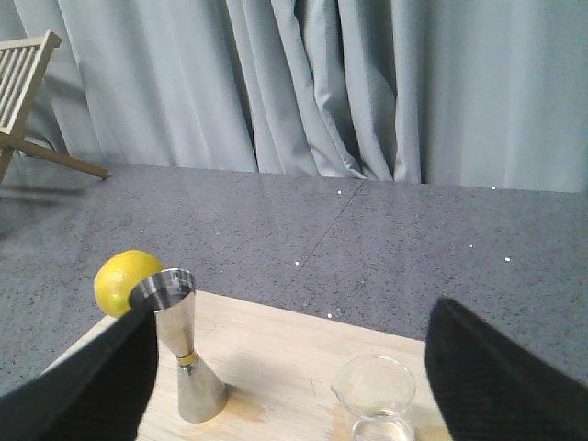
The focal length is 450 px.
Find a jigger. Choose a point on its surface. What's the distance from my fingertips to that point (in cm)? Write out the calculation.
Where the fingertips would meet: at (300, 333), depth ≈ 11.7 cm
Jigger: at (170, 289), depth ≈ 31.9 cm
Ahead = object depth - fingertip depth = 31.9 - 11.7 = 20.2 cm
Right of the fingertips ≈ -9.1 cm
Down from the fingertips ≈ 2.4 cm
Distance = √(ahead² + right² + down²) = √(20.2² + (-9.1)² + 2.4²) = 22.3 cm
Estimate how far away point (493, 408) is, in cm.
8.3
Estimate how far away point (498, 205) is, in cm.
58.7
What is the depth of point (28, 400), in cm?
7.2
